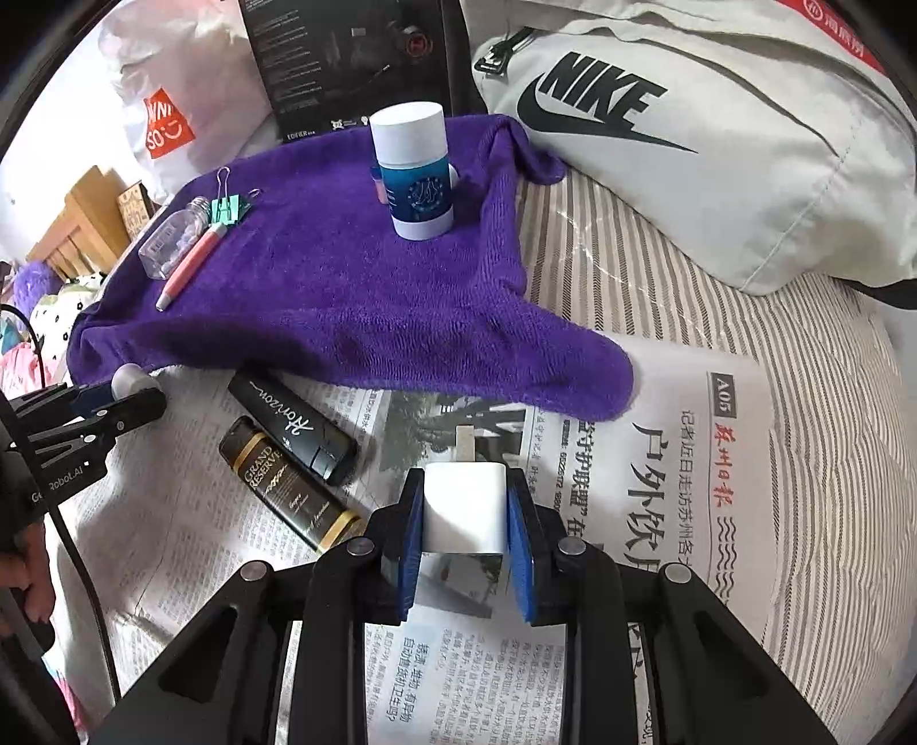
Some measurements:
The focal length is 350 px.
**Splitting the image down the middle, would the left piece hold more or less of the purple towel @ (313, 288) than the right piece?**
more

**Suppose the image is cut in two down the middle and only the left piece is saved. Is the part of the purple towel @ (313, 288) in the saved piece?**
yes

